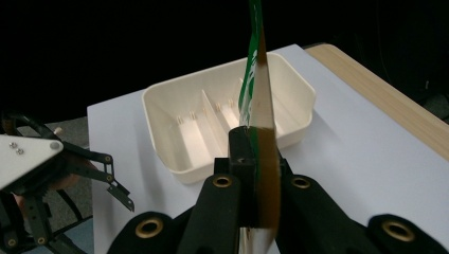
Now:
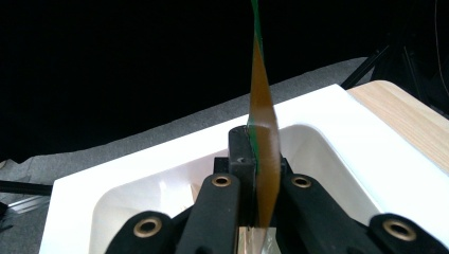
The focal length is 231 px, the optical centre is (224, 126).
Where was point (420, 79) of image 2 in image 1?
[367, 61]
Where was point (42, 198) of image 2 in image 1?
hidden
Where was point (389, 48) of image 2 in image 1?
[343, 33]
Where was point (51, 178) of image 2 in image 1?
hidden
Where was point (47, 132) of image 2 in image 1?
[34, 101]
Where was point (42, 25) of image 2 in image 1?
out of view
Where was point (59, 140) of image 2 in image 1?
[46, 109]
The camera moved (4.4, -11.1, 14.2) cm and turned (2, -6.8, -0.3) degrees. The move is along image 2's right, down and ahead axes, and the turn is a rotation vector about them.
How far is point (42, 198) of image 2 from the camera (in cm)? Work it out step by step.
In image 1: hidden, so can't triangulate
Depth by eye ≈ 117.3 cm
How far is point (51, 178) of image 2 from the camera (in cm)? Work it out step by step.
In image 1: hidden, so can't triangulate
Depth by eye ≈ 123.9 cm
